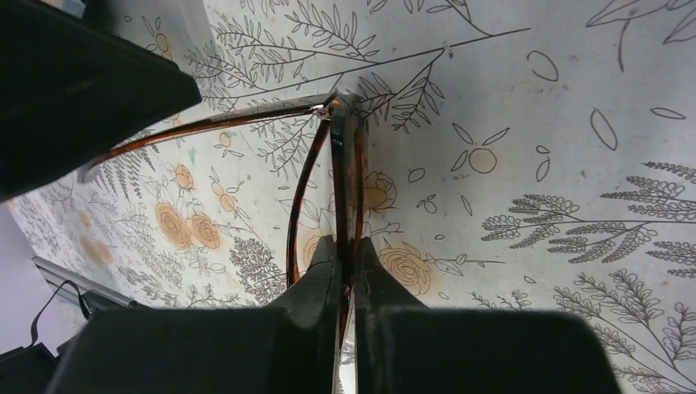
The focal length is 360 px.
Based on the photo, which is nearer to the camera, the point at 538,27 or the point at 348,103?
the point at 538,27

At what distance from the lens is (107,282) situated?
41.9cm

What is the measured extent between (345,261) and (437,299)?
63 millimetres

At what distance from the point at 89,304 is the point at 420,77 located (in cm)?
54.1

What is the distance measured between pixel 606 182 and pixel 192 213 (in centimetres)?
22.9

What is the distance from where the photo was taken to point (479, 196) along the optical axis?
0.13 meters

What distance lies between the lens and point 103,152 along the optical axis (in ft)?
0.44

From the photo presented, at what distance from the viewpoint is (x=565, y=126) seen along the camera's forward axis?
104 mm

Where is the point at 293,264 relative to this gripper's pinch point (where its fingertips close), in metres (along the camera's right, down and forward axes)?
(-0.031, 0.017, 0.046)

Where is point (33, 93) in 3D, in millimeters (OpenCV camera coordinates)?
(-103, -35, 114)

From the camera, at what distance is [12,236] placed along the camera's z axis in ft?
1.84

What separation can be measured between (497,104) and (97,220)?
14.99 inches

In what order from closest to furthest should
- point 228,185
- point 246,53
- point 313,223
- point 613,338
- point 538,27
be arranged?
1. point 538,27
2. point 613,338
3. point 246,53
4. point 313,223
5. point 228,185

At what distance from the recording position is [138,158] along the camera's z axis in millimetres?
248

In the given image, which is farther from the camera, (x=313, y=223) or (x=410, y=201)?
(x=313, y=223)

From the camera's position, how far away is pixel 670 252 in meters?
0.10

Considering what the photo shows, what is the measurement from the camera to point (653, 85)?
0.09 m

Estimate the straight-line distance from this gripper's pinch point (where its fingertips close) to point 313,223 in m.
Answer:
0.04

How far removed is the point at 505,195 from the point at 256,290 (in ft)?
0.58

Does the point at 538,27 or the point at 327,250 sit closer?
the point at 538,27

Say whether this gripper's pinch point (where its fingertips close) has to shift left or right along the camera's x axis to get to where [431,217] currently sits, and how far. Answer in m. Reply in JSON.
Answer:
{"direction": "right", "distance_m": 0.033}

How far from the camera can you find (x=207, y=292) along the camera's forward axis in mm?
282

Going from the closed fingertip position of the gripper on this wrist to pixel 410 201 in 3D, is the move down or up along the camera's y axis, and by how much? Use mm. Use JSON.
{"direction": "up", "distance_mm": 18}

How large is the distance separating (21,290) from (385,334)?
0.79 meters

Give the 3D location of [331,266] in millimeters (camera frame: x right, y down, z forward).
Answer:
(-6, 20, 108)

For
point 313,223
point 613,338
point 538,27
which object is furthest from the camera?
point 313,223

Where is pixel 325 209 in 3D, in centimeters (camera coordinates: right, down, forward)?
(-1.3, 0.4, 17.2)
